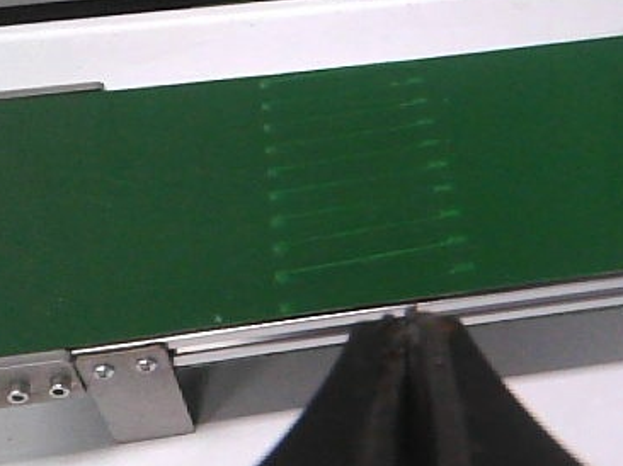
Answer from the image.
| distance camera to the surface at [196, 444] | 37.3 centimetres |
| the surface at [104, 208] z distance from camera | 37.4 centimetres |
| the surface at [363, 267] distance to camera | 34.1 centimetres |
| camera-to-surface at [84, 181] distance | 38.5 centimetres |
| measured depth of the surface at [19, 199] | 38.1 centimetres |
| the surface at [268, 274] to the surface at [104, 208] straight line | 8.3 centimetres |
